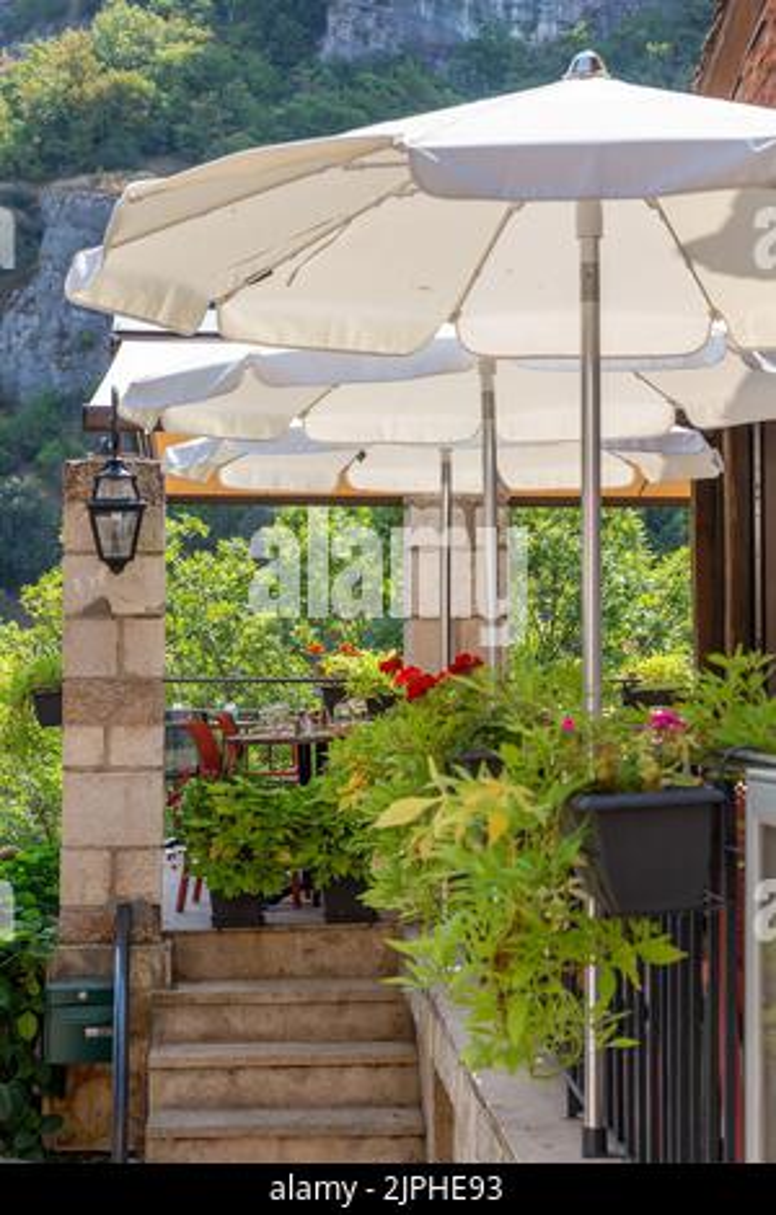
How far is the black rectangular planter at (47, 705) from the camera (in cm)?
1003.9
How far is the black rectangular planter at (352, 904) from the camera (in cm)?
830.5
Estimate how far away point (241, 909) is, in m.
8.242
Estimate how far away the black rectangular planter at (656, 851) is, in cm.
335.9
